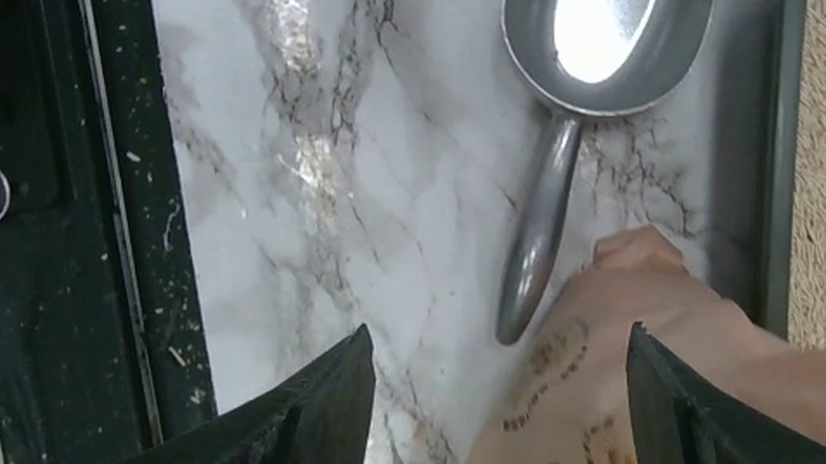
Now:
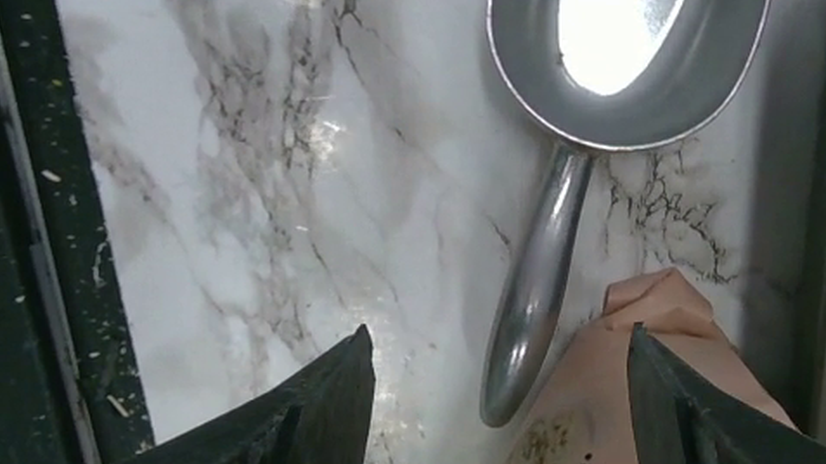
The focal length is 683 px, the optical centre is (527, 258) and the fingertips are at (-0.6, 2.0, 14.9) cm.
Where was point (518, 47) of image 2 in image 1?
[523, 41]
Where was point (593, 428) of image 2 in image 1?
[587, 331]
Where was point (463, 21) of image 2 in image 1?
[478, 27]
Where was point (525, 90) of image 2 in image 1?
[530, 72]
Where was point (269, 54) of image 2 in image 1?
[322, 53]
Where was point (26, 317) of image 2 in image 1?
[108, 273]
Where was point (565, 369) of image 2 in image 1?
[562, 304]
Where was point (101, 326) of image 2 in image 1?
[167, 285]
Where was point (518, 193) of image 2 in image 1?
[521, 163]
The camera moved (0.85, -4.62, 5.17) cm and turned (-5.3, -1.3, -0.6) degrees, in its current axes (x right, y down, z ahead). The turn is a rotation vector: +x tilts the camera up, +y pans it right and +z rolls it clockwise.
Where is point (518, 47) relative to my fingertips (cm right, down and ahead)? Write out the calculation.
Match in image 1: (523, 41)
Lens distortion: small
Corrected for the turn = (523, 41) rotated by (5.3, 1.3, 0.6) degrees = (541, -31)
Disparity in y = -31 - 47 = -78 px
Pixels from centre = -31 - 258 = -289 px
Depth = (focal length * move down - pixels from centre * move ahead) / disparity = (683 * (-4.62) - (-289) * 5.17) / (-78) = (-3155.46 - (-1494.13)) / (-78) = -1661.33 / (-78) = 21.3 cm
Right of the camera = (x - centre x) * depth / focal length = (518 - 527) * 21.3 / 683 = -0.3 cm
Down from the camera = (y - centre y) * depth / focal length = (47 - 258) * 21.3 / 683 = -6.6 cm
From the fingertips = (right, down, depth) - fingertips = (-0.3, -6.6, 21.3) - (-0.6, 2.0, 14.9) = (0.3, -8.6, 6.4) cm
Between the fingers? no
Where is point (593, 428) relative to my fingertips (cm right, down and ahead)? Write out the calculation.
Match in image 1: (587, 331)
Lens distortion: small
Corrected for the turn = (587, 331) rotated by (5.3, 1.3, 0.6) degrees = (602, 268)
Disparity in y = 268 - 428 = -160 px
Pixels from centre = 268 - 258 = 10 px
Depth = (focal length * move down - pixels from centre * move ahead) / disparity = (683 * (-4.62) - 10 * 5.17) / (-160) = (-3155.46 - 51.7) / (-160) = -3207.16 / (-160) = 20.0 cm
Right of the camera = (x - centre x) * depth / focal length = (593 - 527) * 20.0 / 683 = 1.9 cm
Down from the camera = (y - centre y) * depth / focal length = (428 - 258) * 20.0 / 683 = 5.0 cm
From the fingertips = (right, down, depth) - fingertips = (1.9, 5.0, 20.0) - (-0.6, 2.0, 14.9) = (2.5, 3.0, 5.1) cm
Between the fingers? no
